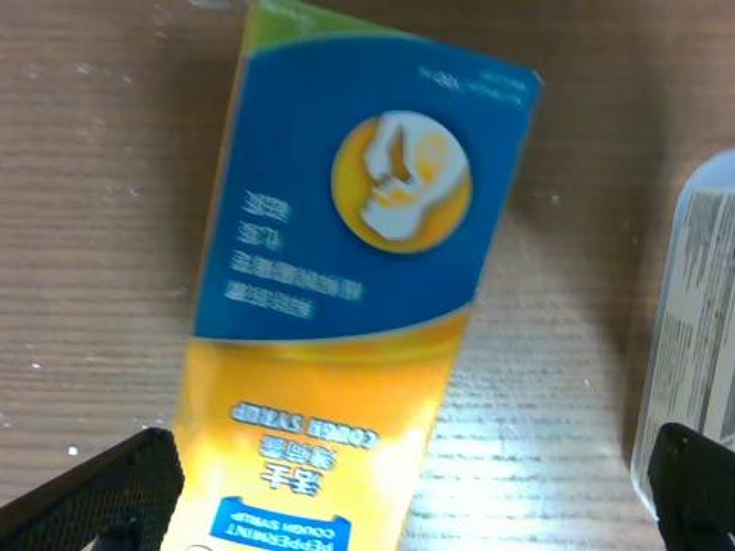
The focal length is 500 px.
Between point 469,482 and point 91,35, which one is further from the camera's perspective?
point 469,482

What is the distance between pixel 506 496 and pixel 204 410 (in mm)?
105

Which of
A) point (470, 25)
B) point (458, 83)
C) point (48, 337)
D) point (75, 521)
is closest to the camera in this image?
point (75, 521)

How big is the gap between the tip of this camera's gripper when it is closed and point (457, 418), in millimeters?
63

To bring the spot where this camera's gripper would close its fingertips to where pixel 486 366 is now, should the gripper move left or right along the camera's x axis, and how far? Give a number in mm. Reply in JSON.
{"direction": "right", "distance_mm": 30}

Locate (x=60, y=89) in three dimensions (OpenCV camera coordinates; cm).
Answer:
(-8.0, -4.9, 13.5)

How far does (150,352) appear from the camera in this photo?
0.151m

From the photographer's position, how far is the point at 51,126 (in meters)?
0.137

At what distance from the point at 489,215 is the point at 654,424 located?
0.093 metres

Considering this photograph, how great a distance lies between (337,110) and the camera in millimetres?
94

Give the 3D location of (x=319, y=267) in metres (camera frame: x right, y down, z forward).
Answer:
(-0.009, -0.002, 0.101)

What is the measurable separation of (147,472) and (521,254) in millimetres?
107

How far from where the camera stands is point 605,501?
6.26 inches

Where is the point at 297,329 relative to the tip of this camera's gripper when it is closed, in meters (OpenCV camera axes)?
(-0.020, -0.023, 0.009)

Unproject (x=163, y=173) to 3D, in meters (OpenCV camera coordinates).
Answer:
(-0.055, -0.028, 0.139)

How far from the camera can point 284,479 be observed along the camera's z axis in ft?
0.364

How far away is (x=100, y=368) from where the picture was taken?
152mm

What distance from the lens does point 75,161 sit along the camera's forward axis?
0.139 metres

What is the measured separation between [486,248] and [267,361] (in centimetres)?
5.1

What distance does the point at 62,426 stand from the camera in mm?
156

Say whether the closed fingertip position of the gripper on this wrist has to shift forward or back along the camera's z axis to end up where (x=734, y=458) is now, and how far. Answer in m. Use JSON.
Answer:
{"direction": "back", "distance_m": 0.023}

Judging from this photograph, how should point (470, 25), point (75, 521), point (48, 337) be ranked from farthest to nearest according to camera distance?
point (48, 337) > point (470, 25) > point (75, 521)

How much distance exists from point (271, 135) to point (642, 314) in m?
0.119

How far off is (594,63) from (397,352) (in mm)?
96

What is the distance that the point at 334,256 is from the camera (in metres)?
0.100

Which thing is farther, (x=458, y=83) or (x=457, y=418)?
(x=457, y=418)
